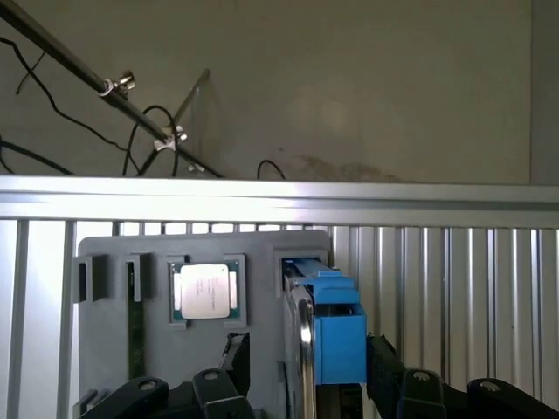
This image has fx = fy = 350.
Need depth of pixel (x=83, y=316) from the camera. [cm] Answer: Roughly 27.8 centimeters from the viewpoint.
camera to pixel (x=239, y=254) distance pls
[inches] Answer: It's about 11.1 inches away.
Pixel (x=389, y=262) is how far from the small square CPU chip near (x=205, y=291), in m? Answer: They're about 0.157 meters apart.
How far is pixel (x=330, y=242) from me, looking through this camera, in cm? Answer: 29.5 centimeters.
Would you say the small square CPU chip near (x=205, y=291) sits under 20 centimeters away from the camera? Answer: No.
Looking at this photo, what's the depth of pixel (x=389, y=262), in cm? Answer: Approximately 29.6 centimeters.
